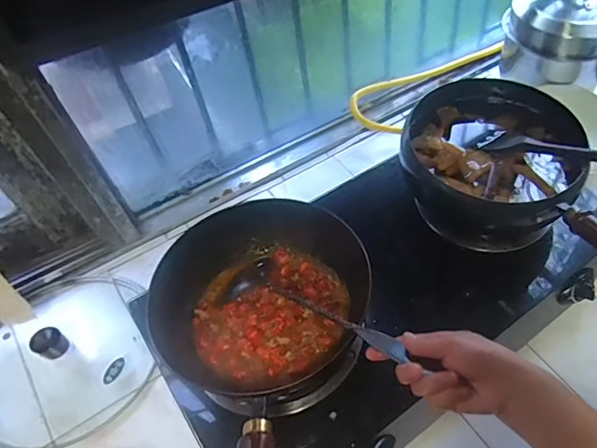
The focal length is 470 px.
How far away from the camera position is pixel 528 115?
0.713m

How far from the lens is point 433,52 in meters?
1.075

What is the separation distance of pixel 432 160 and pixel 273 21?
37.8cm

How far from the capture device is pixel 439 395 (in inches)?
16.08

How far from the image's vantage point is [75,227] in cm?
84.1

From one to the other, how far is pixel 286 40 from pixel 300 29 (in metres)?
0.032

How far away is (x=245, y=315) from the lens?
23.97 inches

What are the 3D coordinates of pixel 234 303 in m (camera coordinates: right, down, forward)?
(-0.074, 0.101, 0.619)

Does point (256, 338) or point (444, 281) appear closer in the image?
point (256, 338)

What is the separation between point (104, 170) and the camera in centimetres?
81.6

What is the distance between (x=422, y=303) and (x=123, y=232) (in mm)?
495

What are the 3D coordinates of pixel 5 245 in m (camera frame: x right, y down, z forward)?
(-0.424, 0.036, 0.803)

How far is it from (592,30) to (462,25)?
0.932 feet

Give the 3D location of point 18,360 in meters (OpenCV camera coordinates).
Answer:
(-0.384, 0.196, 0.748)

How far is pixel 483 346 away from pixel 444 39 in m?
0.872

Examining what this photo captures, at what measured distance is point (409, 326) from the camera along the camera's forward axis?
644 mm

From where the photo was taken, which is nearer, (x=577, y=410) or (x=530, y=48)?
(x=577, y=410)

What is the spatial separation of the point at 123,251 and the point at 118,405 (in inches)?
10.26

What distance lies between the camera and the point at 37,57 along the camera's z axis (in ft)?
2.195

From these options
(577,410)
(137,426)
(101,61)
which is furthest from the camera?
(101,61)

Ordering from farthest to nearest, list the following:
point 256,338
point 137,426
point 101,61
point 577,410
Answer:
point 101,61 → point 137,426 → point 256,338 → point 577,410

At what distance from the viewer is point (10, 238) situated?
0.800 m

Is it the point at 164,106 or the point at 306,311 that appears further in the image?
the point at 164,106
